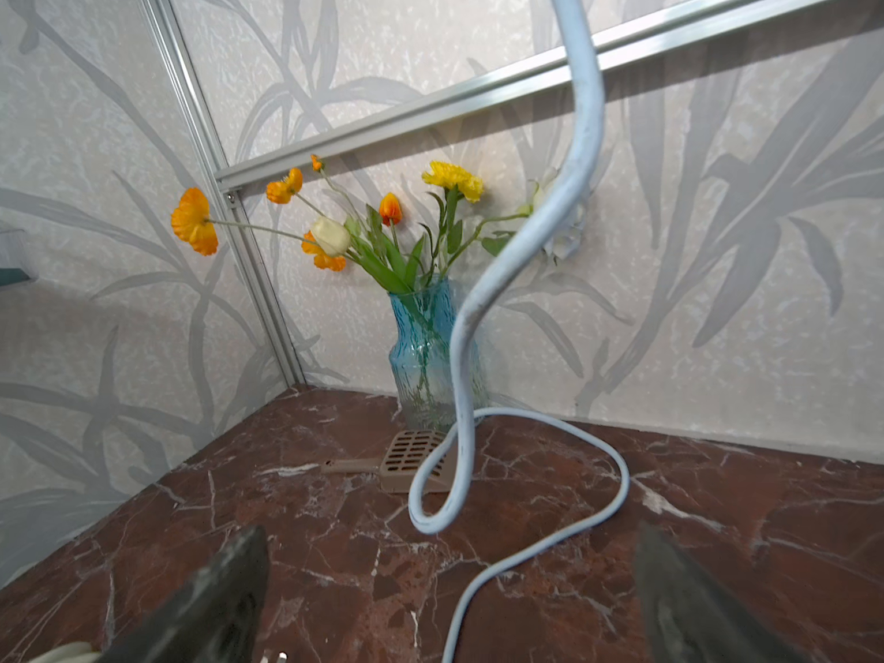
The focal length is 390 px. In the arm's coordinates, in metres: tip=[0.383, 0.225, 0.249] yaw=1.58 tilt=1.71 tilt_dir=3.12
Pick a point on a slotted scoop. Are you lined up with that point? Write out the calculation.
Slotted scoop: pixel (412, 445)
Where the gripper would land if lowered vertically: below the image
Gap right in the image ≈ -0.100 m
Gap up in the image ≈ 0.354 m
Image right, in the arm's axes = (cos(yaw), sin(yaw)) = (cos(1.58), sin(1.58)) = (-0.009, 1.000)
Image up, in the arm's axes = (-sin(yaw), cos(yaw)) = (-1.000, -0.009)
Move = gap right × image right + gap up × image up = -0.100 × (-0.009, 1.000) + 0.354 × (-1.000, -0.009) = (-0.353, -0.103) m
New position = tip + move = (0.383, 0.225) + (-0.353, -0.103) = (0.030, 0.122) m
Distance to move = √((-0.353)² + (-0.103)²) = 0.368 m
Lined up (within 0.02 m)? 0.368 ≥ 0.02, so no
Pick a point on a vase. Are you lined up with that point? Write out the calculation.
Vase: pixel (423, 310)
Where the gripper would land if lowered vertically: below the image
Gap right in the image ≈ -0.051 m
Gap up in the image ≈ 0.406 m
Image right, in the arm's axes = (cos(yaw), sin(yaw)) = (cos(1.58), sin(1.58)) = (-0.009, 1.000)
Image up, in the arm's axes = (-sin(yaw), cos(yaw)) = (-1.000, -0.009)
Move = gap right × image right + gap up × image up = -0.051 × (-0.009, 1.000) + 0.406 × (-1.000, -0.009) = (-0.406, -0.055) m
New position = tip + move = (0.383, 0.225) + (-0.406, -0.055) = (-0.023, 0.170) m
Distance to move = √((-0.406)² + (-0.055)²) = 0.410 m
Lined up (within 0.02 m)? 0.410 ≥ 0.02, so no
